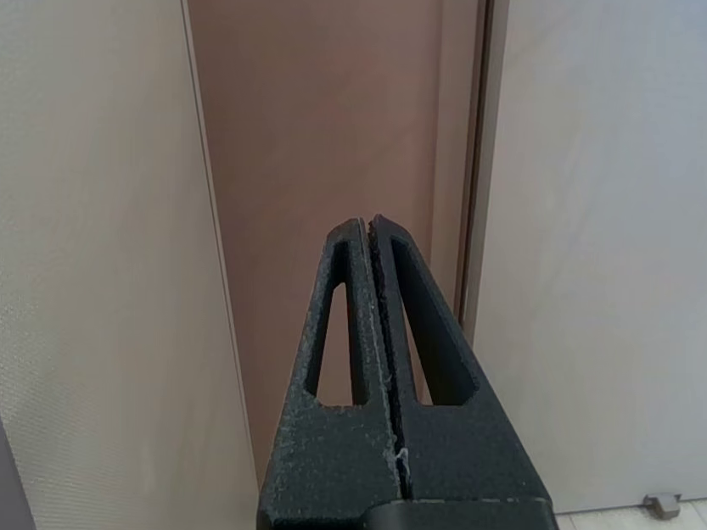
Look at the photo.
Estimate how far from the lens the point at (x=689, y=423) is. (in millimeters) Number only. -> 781
How far into the scene is the point at (x=664, y=65), counting from the camera (millimeters)? Number only. -> 539
Checking: how far is the point at (x=683, y=102) from my camera right now (millimeters)? Number only. -> 559
How far off is the point at (x=689, y=423) from the point at (x=401, y=64) (millimeters)? Number only. -> 630
how far away is the point at (x=339, y=105) from the point at (x=678, y=331)
(in millimeters) Number only. -> 499
